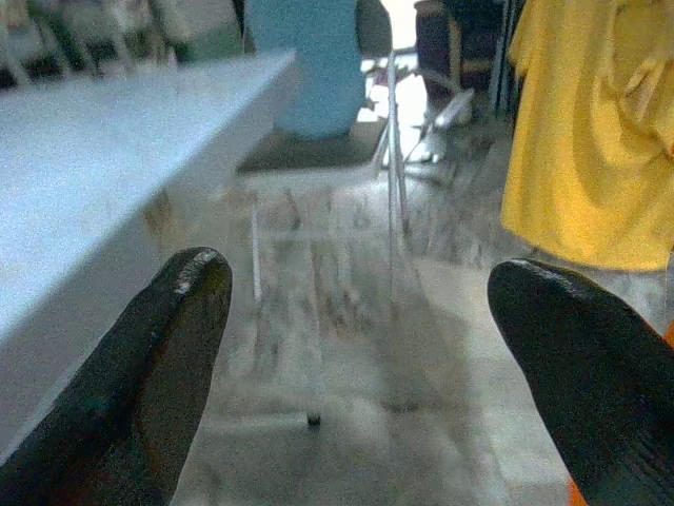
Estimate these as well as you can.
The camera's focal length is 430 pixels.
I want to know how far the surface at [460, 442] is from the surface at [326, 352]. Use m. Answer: 0.362 meters
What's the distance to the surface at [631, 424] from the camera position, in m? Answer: 0.062 meters
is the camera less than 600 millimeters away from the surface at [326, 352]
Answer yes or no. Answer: no
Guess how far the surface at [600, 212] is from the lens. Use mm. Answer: 945 millimeters
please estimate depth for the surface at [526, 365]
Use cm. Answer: 9.1 centimeters
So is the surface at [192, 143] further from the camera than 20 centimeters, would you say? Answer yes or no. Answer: yes
